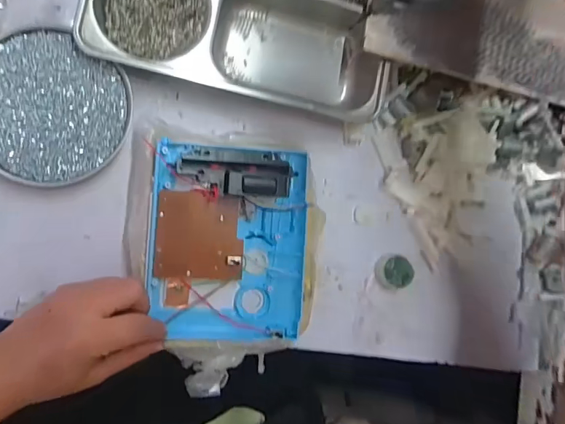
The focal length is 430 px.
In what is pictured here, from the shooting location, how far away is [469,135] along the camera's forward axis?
0.46 metres

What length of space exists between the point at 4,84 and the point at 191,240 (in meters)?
0.21

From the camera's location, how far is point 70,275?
36.3 cm

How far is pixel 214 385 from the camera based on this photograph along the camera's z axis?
0.36m

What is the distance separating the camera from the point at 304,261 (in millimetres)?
386

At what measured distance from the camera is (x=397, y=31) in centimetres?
40.5

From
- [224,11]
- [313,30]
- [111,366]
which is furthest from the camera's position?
[313,30]

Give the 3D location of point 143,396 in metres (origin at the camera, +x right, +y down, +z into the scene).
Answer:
(-0.145, 0.188, 0.440)

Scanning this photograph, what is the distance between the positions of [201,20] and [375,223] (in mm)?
259

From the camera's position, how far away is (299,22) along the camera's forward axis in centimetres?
42.5

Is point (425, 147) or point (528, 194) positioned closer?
point (425, 147)

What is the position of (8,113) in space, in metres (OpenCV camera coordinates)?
(-0.232, -0.083, 0.326)

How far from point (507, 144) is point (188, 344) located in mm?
376

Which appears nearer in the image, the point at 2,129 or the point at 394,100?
the point at 2,129

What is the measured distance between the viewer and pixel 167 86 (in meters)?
0.38

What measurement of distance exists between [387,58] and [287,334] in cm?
26.6

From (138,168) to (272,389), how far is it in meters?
0.29

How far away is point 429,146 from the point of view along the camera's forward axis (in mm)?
450

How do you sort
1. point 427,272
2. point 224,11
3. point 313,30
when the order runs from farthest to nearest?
point 427,272
point 313,30
point 224,11

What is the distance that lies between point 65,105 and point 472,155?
0.39m

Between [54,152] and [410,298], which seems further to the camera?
[410,298]

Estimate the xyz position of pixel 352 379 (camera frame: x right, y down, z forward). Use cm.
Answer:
(11.9, 30.3, 85.0)

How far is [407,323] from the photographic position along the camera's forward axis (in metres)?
0.47
